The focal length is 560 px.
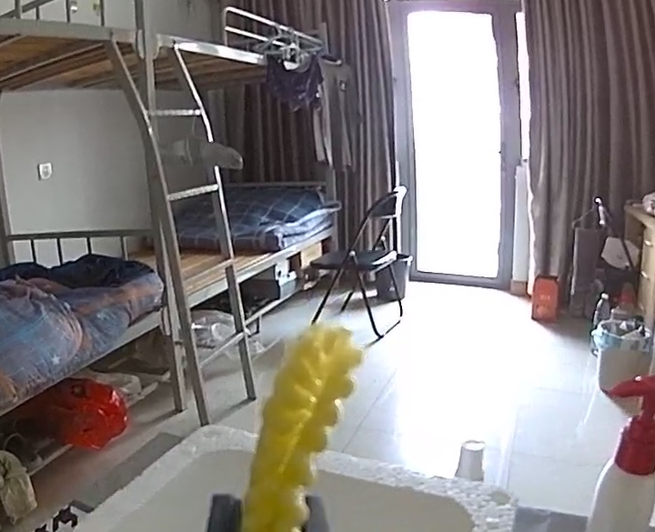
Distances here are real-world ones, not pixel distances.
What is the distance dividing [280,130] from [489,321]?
1947mm

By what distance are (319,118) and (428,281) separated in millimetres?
1383

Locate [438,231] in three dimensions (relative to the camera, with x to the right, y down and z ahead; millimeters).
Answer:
(777, -255, 3866)

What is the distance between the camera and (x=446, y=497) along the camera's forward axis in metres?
0.227

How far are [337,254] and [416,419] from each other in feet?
4.905

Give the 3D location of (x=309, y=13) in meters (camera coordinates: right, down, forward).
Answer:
(-0.081, -1.791, 3.651)

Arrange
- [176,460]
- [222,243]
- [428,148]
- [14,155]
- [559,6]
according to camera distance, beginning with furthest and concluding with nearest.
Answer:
[428,148] > [559,6] > [14,155] > [222,243] > [176,460]

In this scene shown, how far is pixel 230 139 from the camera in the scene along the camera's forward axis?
4.071m

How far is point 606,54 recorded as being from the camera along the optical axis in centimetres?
308.3

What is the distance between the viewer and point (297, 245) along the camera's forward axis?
3.271 metres

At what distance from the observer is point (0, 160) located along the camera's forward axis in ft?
7.443

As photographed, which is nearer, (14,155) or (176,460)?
(176,460)

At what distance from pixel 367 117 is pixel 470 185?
2.714ft

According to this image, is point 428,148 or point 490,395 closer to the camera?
point 490,395

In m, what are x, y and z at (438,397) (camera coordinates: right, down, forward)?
(0.467, 0.535, 2.254)

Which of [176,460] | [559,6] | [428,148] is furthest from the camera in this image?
[428,148]

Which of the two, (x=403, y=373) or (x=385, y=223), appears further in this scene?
(x=385, y=223)

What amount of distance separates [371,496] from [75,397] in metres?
1.769

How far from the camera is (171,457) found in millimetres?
260

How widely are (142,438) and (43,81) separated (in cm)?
170.6

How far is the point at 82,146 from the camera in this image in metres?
2.812

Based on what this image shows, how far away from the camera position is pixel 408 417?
2104 mm

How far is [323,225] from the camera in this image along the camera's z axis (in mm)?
3579
